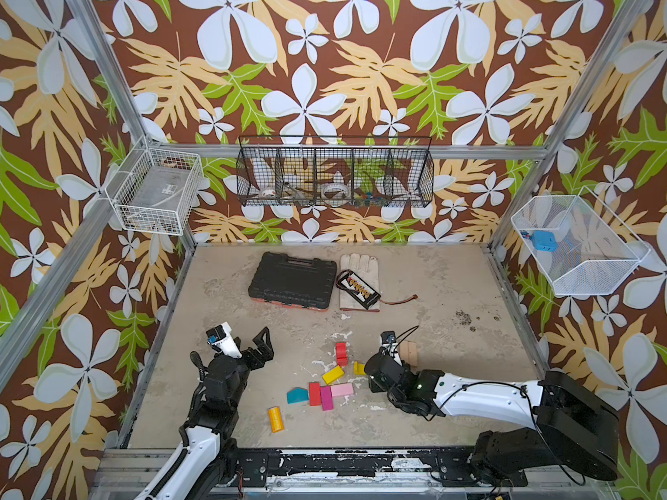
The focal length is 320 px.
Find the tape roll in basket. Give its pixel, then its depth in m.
(333, 190), 1.001 m
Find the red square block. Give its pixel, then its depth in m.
(314, 394), 0.863 m
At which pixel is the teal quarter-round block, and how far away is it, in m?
(296, 394), 0.849 m
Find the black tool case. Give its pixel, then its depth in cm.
(310, 283), 106.2 cm
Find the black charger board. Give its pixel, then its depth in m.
(348, 281), 1.068 m
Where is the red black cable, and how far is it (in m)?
(415, 297), 1.067 m
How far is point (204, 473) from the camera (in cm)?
59.7
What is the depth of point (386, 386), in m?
0.67
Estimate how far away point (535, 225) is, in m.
1.03
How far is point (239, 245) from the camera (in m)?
1.27
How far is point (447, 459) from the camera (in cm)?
76.7
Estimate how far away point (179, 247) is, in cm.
119.0
